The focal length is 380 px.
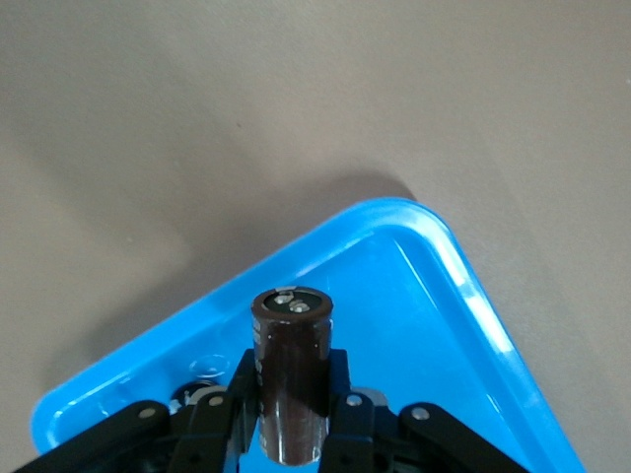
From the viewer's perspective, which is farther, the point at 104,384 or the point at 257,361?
the point at 104,384

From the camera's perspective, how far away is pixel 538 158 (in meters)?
0.198

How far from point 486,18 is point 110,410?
30.9 cm

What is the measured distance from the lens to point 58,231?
0.704 ft

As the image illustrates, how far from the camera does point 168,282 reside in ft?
0.728

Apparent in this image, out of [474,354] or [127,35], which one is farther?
[474,354]

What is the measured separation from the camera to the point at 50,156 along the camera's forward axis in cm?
20.3

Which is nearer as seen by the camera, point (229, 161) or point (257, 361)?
point (257, 361)

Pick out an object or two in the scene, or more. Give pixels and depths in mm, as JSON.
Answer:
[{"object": "dark brown cylindrical electrolytic capacitor", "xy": [293, 370], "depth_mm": 134}]

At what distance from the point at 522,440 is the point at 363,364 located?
109 millimetres

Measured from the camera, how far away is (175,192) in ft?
0.680

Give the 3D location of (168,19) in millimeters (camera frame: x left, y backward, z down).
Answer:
(73, -184, -108)

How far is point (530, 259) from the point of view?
0.701 feet

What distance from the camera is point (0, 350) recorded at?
237 millimetres

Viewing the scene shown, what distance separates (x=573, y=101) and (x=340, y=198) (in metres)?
0.126

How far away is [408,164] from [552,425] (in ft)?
0.523

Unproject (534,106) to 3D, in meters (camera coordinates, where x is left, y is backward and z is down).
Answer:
(-0.109, -0.191, -0.068)

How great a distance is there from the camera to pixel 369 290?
218mm
